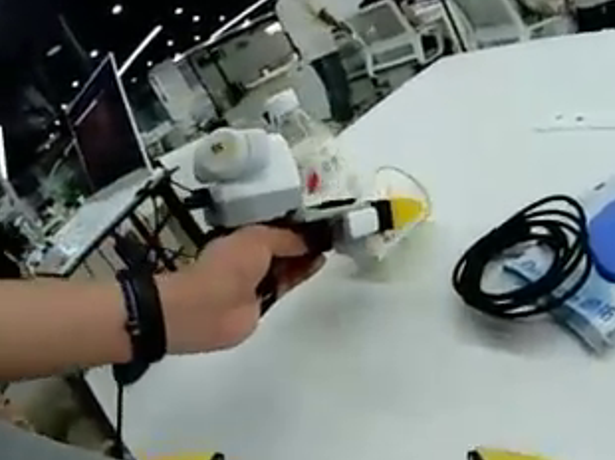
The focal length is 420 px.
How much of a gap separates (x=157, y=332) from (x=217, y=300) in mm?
45

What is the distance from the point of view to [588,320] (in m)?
0.208

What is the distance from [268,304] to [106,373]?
0.323 m

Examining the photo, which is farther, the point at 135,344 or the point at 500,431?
the point at 135,344

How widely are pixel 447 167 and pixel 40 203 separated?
4.831 metres

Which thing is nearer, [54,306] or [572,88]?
[54,306]

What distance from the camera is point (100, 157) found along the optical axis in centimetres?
80.6

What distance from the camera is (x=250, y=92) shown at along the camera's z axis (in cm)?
515.3

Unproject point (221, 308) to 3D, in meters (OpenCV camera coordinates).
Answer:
(-0.058, 0.051, 0.271)

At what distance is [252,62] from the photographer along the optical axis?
17.063 ft

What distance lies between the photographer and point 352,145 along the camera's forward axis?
75.7 centimetres

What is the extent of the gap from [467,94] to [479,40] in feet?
6.391

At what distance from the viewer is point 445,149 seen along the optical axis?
0.547 metres

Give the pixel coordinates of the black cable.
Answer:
(520, 258)

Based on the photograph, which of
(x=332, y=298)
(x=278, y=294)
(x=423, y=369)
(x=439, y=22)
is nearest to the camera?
(x=423, y=369)

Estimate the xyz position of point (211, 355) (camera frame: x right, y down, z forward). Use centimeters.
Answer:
(-10.0, 12.6, 40.9)

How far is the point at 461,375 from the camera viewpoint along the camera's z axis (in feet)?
0.796

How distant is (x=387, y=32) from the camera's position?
2.725 metres

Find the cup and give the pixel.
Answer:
[377,244]
